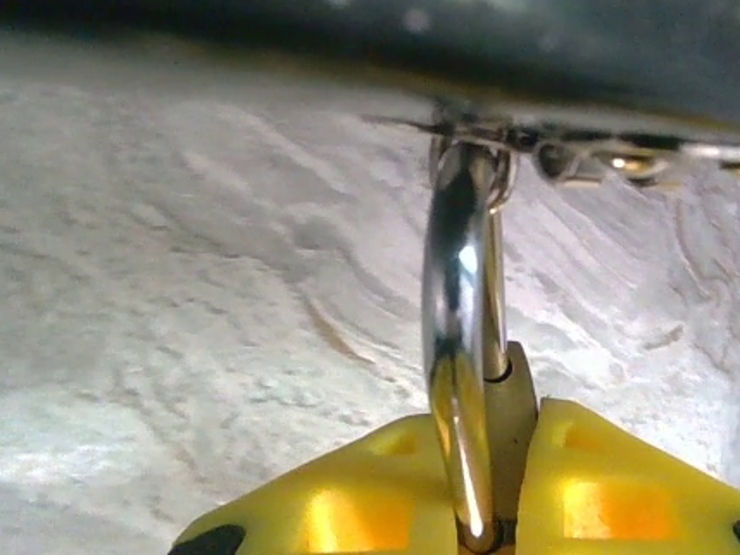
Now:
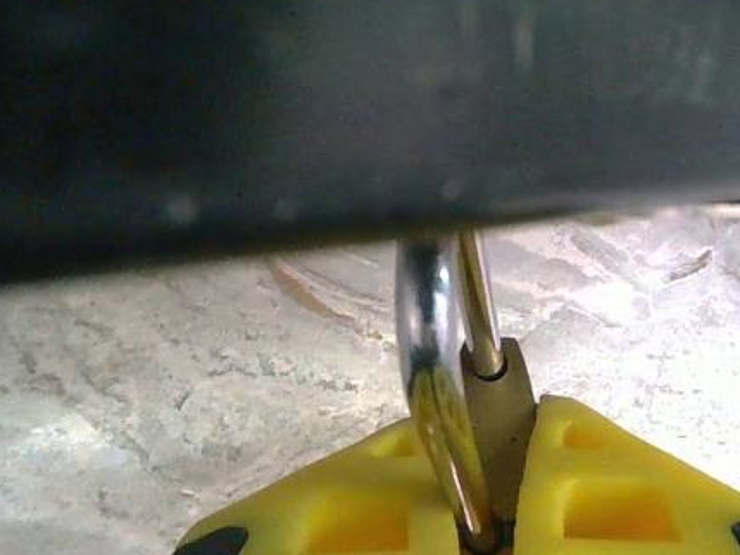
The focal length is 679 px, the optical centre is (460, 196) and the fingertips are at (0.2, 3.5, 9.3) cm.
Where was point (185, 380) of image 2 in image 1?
[234, 404]
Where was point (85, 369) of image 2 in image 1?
[158, 388]
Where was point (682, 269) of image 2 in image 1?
[656, 341]
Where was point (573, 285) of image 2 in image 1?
[558, 348]
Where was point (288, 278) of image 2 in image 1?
[325, 323]
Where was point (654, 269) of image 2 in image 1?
[631, 339]
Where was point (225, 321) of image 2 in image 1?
[271, 356]
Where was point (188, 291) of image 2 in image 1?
[245, 327]
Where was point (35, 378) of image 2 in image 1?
[120, 392]
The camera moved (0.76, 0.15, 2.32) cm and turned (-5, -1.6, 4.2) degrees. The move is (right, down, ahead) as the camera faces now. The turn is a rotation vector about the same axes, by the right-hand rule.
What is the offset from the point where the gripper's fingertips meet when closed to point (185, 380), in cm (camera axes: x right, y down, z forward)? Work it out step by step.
Same point in image 1: (234, 404)
Lens distortion: small
Without the rotation = (234, 404) rotated by (5, 1.6, -4.2) degrees = (273, 354)
Shift in x = 273 - 185 = 88 px
Pixels from centre = 273 - 460 = -187 px
Depth = (focal length * move right - pixels from centre * move ahead) / shift = (679 * 0.76 - (-187) * 2.32) / 88 = (516.04 - (-433.84)) / 88 = 949.88 / 88 = 10.8 cm
Right of the camera = (x - centre x) * depth / focal length = (185 - 460) * 10.8 / 679 = -4.4 cm
Down from the camera = (y - centre y) * depth / focal length = (380 - 196) * 10.8 / 679 = 2.9 cm
From the fingertips = (right, down, depth) - fingertips = (-4.4, 2.9, 10.8) - (0.2, 3.5, 9.3) = (-4.6, -0.6, 1.5) cm
Between the fingers? maybe
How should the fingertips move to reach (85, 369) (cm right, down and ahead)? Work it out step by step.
Same point in image 1: (158, 388)
Lens distortion: small
Without the rotation = (158, 388) rotated by (5, 1.6, -4.2) degrees = (199, 344)
Shift in x = 199 - 85 = 114 px
Pixels from centre = 199 - 460 = -261 px
Depth = (focal length * move right - pixels from centre * move ahead) / shift = (679 * 0.76 - (-261) * 2.32) / 114 = (516.04 - (-605.52)) / 114 = 1121.56 / 114 = 9.8 cm
Right of the camera = (x - centre x) * depth / focal length = (85 - 460) * 9.8 / 679 = -5.4 cm
Down from the camera = (y - centre y) * depth / focal length = (369 - 196) * 9.8 / 679 = 2.5 cm
From the fingertips = (right, down, depth) - fingertips = (-5.4, 2.5, 9.8) - (0.2, 3.5, 9.3) = (-5.6, -1.0, 0.5) cm
Between the fingers? no
